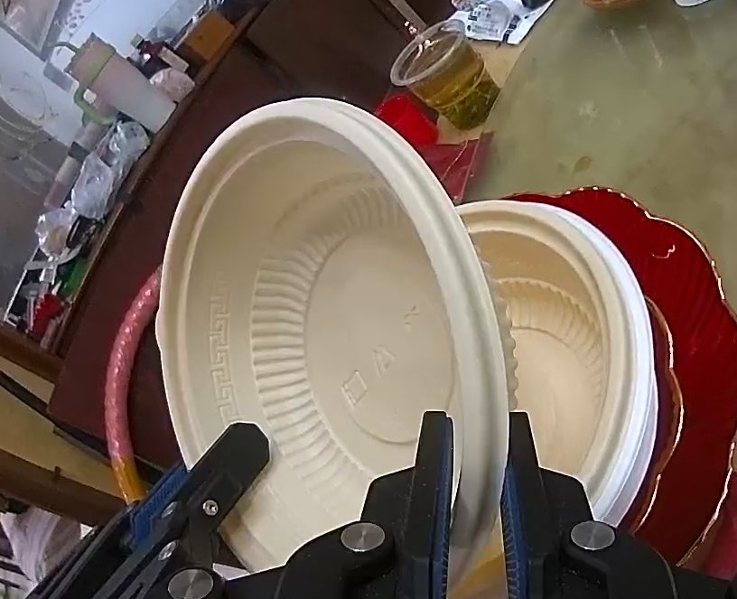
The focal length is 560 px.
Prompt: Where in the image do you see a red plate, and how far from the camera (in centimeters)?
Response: x=695, y=322, 16.9 cm

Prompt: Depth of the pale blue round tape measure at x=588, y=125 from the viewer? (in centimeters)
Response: I can't find the pale blue round tape measure in this picture.

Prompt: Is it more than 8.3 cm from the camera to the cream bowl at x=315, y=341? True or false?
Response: True

